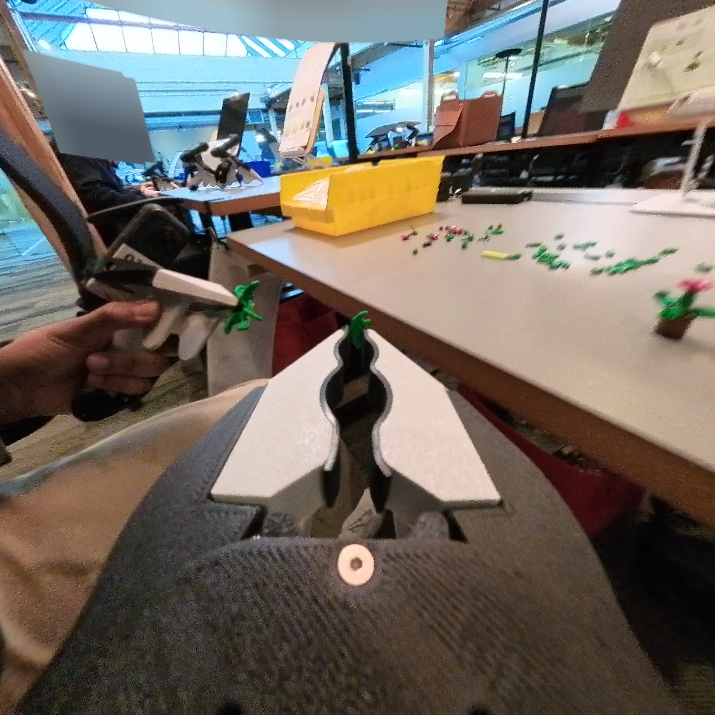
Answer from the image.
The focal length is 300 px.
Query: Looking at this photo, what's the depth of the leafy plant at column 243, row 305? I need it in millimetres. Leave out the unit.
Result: 218
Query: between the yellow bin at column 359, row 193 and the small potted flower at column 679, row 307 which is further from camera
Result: yellow bin
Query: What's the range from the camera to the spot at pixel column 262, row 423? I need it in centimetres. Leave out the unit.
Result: 8.2
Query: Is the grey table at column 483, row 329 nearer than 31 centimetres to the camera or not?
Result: Yes
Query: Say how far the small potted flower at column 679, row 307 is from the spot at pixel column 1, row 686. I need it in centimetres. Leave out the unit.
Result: 45.8
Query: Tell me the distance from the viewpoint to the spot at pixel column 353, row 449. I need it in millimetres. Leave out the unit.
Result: 981
